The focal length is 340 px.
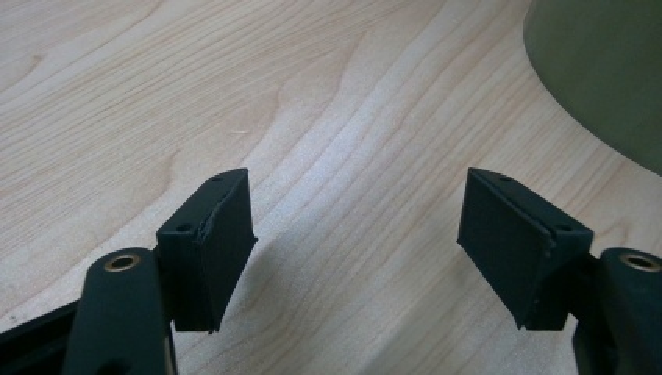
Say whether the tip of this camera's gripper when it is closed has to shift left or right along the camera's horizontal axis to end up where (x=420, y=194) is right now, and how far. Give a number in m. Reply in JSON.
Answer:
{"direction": "right", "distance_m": 0.022}

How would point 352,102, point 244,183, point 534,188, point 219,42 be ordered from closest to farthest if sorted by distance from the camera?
point 244,183, point 534,188, point 352,102, point 219,42

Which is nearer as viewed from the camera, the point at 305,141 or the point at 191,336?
the point at 191,336

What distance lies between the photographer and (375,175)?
124 mm

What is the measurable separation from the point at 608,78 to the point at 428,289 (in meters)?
0.10

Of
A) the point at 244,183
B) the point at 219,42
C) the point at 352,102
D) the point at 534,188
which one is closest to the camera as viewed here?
the point at 244,183

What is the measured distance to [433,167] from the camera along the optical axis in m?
0.13

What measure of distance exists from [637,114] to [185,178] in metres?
0.16

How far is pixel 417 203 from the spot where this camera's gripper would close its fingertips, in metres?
0.02

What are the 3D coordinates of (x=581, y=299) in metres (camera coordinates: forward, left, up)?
(0.065, -0.049, -0.022)

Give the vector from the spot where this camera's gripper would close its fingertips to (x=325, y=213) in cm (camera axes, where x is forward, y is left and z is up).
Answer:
(0.4, 1.2, -0.2)

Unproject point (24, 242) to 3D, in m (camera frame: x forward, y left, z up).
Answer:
(0.111, 0.101, -0.019)

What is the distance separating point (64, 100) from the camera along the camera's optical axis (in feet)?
0.47

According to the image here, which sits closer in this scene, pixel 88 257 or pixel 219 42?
pixel 88 257

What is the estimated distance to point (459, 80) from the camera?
150 millimetres

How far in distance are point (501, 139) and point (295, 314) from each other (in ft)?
0.33

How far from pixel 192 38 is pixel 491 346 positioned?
0.18 m

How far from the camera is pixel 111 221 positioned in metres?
0.12

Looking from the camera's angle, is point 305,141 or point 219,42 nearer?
point 305,141

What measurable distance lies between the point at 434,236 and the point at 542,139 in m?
0.06

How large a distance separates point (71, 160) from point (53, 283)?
4.8 centimetres

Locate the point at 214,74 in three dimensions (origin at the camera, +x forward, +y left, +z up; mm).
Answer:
(152, 52, 51)

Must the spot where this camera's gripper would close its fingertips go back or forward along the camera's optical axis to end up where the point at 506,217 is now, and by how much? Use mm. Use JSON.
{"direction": "back", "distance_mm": 36}

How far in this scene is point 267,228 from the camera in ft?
0.37

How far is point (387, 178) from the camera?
0.12 metres

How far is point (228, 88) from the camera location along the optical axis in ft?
0.48

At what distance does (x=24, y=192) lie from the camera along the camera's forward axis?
0.395 ft
